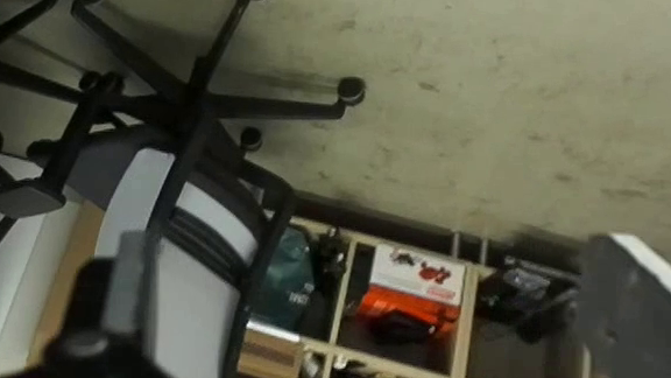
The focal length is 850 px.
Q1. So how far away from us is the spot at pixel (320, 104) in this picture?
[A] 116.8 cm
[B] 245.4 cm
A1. B

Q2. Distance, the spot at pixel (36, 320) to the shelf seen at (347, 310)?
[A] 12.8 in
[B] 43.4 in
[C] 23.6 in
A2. B

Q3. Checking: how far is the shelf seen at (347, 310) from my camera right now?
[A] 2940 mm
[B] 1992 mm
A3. A

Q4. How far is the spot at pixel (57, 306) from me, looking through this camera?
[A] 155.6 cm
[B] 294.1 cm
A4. B

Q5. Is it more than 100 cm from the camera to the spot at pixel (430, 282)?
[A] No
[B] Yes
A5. B

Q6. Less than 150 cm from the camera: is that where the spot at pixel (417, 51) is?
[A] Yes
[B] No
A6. B

